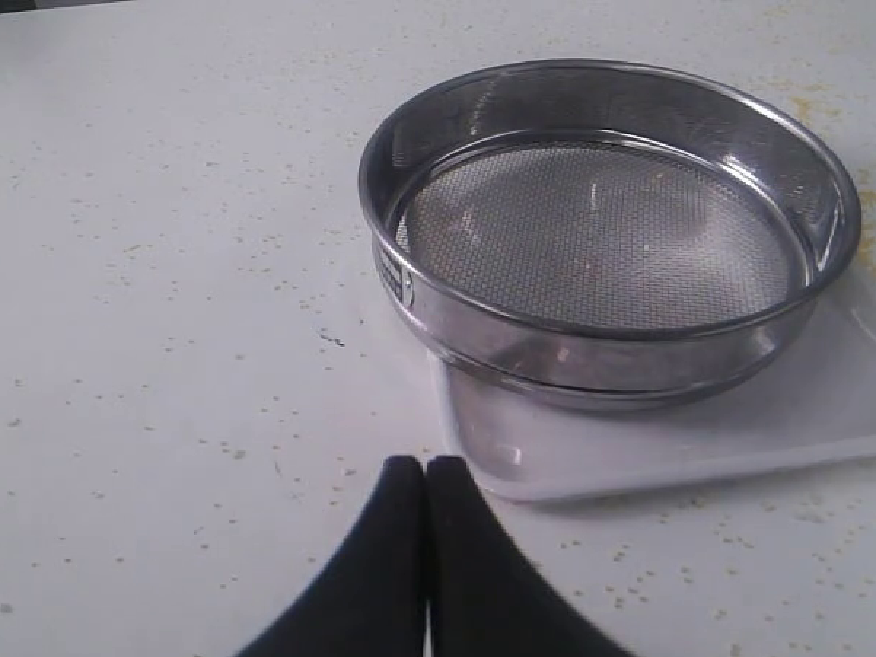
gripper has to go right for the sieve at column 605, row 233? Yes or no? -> yes
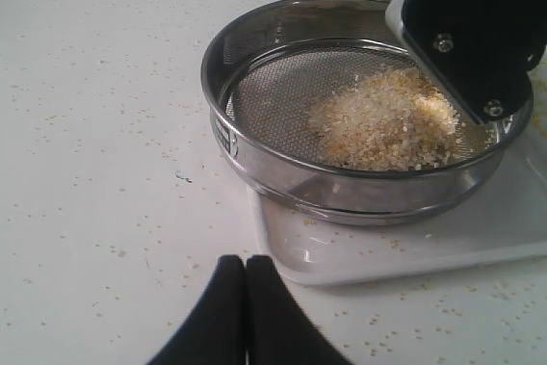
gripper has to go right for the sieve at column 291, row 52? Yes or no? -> yes
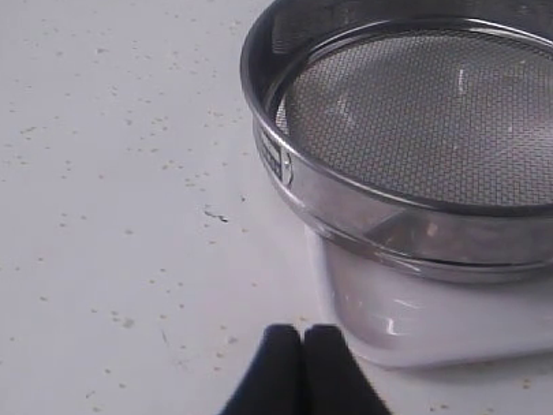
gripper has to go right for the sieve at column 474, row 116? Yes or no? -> yes
